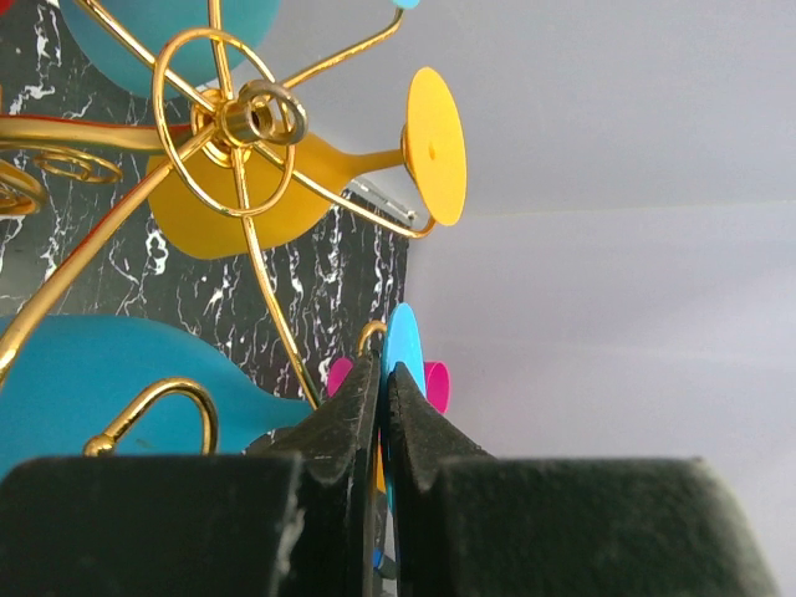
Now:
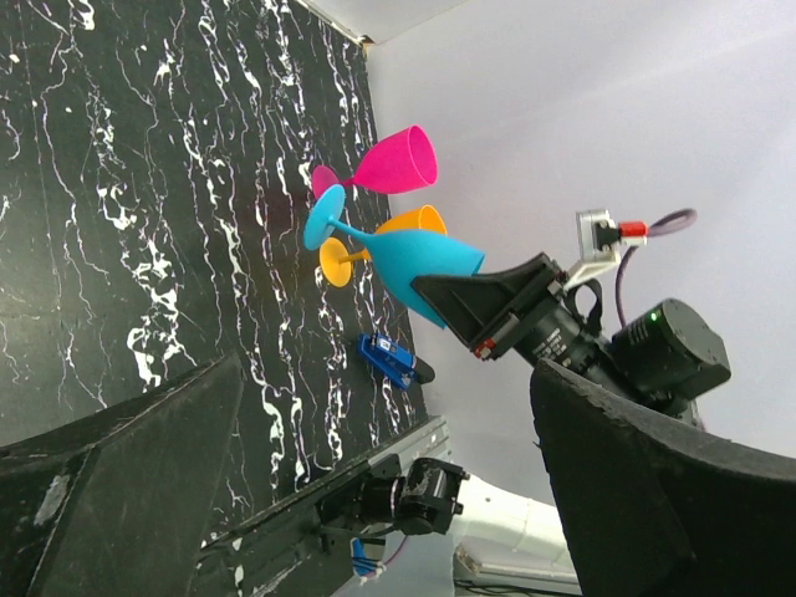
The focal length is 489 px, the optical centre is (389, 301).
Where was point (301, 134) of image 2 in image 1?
[330, 330]
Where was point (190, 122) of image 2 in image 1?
[228, 343]
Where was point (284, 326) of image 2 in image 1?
hidden
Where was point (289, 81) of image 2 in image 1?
[331, 278]
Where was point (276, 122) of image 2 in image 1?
[309, 323]
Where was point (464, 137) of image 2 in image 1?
[483, 339]
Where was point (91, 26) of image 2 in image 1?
[161, 270]
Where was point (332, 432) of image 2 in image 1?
out of view
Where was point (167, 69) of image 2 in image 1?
[220, 294]
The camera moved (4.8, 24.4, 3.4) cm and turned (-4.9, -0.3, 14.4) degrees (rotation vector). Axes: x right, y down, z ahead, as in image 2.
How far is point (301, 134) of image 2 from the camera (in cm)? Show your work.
In image 1: (330, 330)
Lens distortion: small
Corrected for the turn = (330, 330) rotated by (4.9, 0.3, -14.4) degrees = (337, 302)
Disparity in y = 302 - 134 = 168 px
Pixels from centre = 302 - 301 = 1 px
Depth = (focal length * move down - pixels from centre * move ahead) / disparity = (489 * 24.4 - 1 * 3.4) / 168 = (11931.6 - 3.4) / 168 = 11928.2 / 168 = 71.0 cm
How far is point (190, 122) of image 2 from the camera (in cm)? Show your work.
In image 1: (228, 343)
Lens distortion: small
Corrected for the turn = (228, 343) rotated by (4.9, 0.3, -14.4) degrees = (242, 339)
Disparity in y = 339 - 122 = 217 px
Pixels from centre = 339 - 301 = 38 px
Depth = (focal length * move down - pixels from centre * move ahead) / disparity = (489 * 24.4 - 38 * 3.4) / 217 = (11931.6 - 129.2) / 217 = 11802.4 / 217 = 54.4 cm
